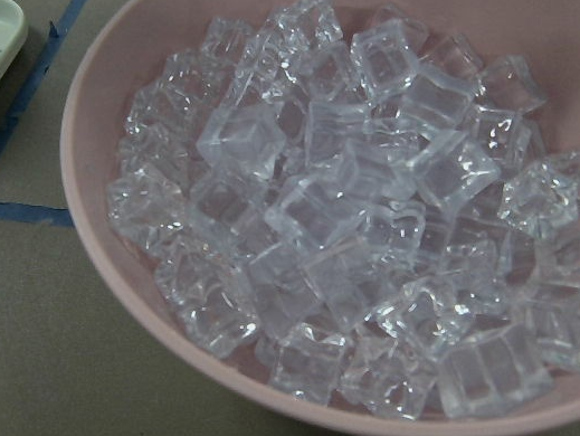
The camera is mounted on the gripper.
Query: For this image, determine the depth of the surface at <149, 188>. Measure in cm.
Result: 17.0
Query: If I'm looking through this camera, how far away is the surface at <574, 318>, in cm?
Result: 15.4
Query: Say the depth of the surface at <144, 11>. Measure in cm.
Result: 18.9
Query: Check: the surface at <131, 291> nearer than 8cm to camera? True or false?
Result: False.
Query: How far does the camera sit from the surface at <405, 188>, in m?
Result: 0.186
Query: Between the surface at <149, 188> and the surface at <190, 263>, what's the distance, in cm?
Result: 2.9
